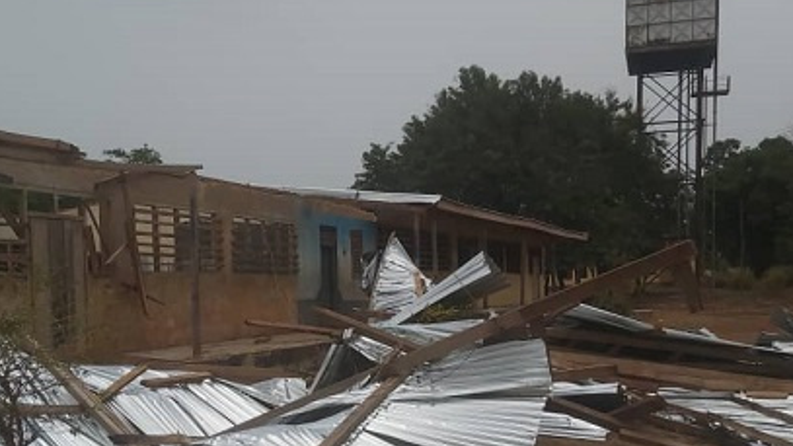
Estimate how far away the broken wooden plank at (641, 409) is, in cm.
720.7
